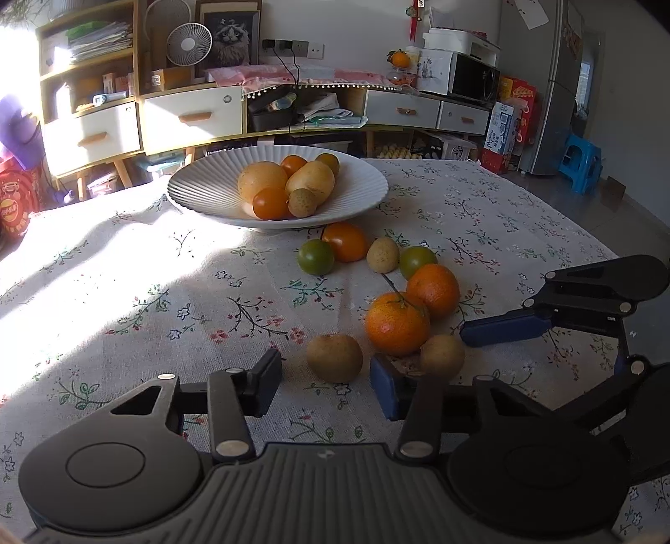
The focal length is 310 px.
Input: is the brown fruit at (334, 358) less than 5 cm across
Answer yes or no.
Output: yes
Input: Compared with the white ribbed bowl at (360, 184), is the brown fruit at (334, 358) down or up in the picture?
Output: down
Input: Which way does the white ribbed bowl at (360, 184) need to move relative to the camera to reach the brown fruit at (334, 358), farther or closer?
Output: closer
